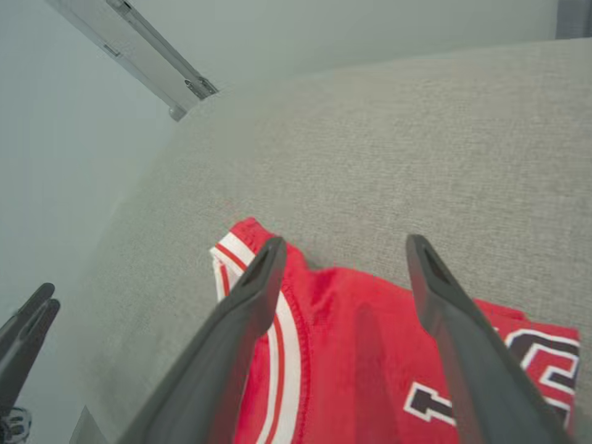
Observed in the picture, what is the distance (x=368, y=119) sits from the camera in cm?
29.1

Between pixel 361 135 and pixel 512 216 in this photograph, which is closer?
pixel 512 216

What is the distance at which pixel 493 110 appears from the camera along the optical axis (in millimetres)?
218

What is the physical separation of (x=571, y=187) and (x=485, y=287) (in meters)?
0.08

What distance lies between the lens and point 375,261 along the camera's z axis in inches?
8.54

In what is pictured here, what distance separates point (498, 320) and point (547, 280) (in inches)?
1.46

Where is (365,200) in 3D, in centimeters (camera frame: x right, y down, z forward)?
(5.8, -1.7, 24.9)

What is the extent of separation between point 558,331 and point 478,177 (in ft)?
0.36

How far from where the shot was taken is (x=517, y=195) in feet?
0.58

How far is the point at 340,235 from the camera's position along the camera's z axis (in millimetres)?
247

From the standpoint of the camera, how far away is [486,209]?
18.7 centimetres

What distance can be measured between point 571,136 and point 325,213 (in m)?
0.19

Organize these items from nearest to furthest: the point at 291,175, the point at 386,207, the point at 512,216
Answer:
the point at 512,216 → the point at 386,207 → the point at 291,175

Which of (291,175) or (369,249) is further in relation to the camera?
(291,175)

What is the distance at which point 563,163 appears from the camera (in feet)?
0.56

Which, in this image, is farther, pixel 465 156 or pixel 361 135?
pixel 361 135

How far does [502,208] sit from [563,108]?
8.8cm

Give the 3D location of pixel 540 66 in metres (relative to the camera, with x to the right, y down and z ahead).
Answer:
(0.193, -0.124, 0.214)

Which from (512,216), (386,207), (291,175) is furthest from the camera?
(291,175)

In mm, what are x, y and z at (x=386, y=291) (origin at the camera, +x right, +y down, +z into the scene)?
(58, 45, 190)

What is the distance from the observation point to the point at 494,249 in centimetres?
17.1

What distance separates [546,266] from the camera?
149 millimetres

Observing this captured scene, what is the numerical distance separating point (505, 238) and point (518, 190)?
0.116 feet
